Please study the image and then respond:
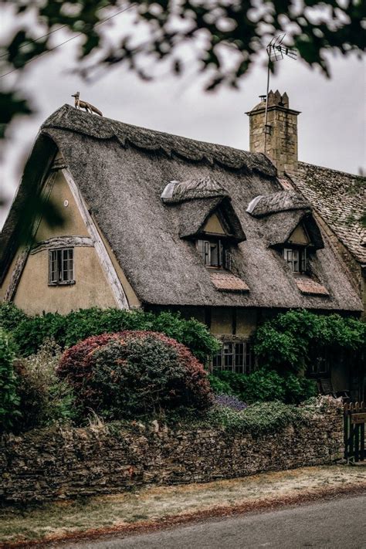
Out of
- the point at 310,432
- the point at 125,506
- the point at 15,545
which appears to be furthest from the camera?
the point at 310,432

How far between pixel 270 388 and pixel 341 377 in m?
4.87

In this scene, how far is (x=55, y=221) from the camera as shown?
236cm

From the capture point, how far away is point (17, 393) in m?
11.5

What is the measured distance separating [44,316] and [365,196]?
14.2 m

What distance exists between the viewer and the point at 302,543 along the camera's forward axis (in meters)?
9.13

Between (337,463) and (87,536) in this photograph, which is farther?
(337,463)

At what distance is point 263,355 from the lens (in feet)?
66.3

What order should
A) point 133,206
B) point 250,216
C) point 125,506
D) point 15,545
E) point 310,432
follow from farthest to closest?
point 250,216, point 133,206, point 310,432, point 125,506, point 15,545

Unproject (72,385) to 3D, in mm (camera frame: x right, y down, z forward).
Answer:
(-2024, 2031, 13391)

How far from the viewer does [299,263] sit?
23.0 m

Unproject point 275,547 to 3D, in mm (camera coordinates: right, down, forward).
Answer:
(1124, 3330, 8930)

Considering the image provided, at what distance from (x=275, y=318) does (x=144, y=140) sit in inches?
252

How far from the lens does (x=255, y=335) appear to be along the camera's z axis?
2036 centimetres

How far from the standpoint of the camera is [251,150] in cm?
2741

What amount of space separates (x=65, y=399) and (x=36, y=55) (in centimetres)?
1061

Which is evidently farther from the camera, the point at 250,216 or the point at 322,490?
the point at 250,216

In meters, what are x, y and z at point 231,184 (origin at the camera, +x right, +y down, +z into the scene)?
(1.52, -2.82, 23.08)

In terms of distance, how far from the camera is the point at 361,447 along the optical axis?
621 inches

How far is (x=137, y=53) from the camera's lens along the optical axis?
3.49 m

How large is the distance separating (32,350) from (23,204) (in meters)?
15.3

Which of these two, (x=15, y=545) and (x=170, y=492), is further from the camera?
(x=170, y=492)

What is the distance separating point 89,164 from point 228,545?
12438mm
